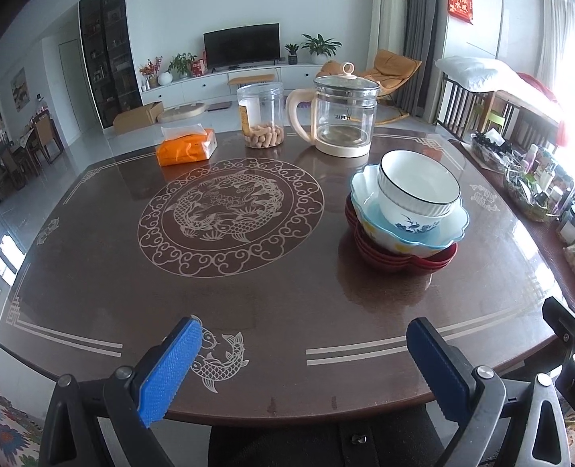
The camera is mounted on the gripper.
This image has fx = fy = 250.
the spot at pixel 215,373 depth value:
24.1 centimeters
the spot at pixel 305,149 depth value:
58.2 centimeters
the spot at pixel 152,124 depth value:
238.0 centimeters
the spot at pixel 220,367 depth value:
24.7 centimeters
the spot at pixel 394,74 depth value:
174.6 centimeters
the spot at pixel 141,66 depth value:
212.3 centimeters
